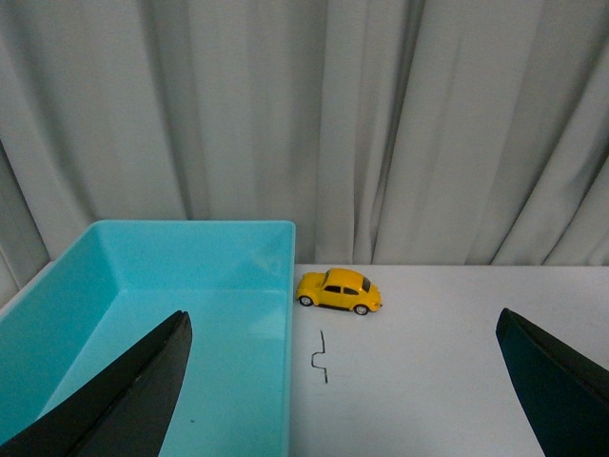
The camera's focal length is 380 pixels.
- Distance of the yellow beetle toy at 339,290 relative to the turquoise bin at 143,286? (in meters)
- 0.258 meters
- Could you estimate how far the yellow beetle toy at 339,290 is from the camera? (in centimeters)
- 45.7 centimeters
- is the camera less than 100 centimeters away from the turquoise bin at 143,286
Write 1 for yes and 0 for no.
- 1
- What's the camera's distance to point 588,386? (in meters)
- 0.072 meters
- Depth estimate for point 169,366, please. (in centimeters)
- 8.6 centimeters
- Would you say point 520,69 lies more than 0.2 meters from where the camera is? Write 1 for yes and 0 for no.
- 1
